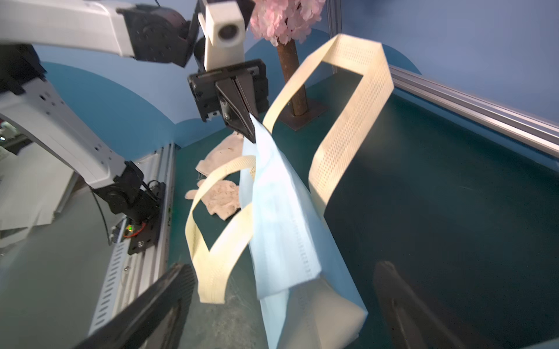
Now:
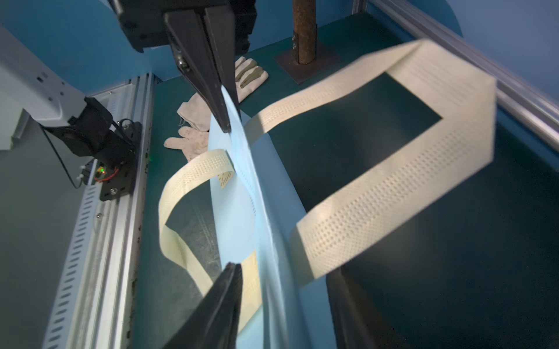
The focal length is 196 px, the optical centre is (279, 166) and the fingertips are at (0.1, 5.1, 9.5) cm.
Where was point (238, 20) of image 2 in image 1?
[257, 85]
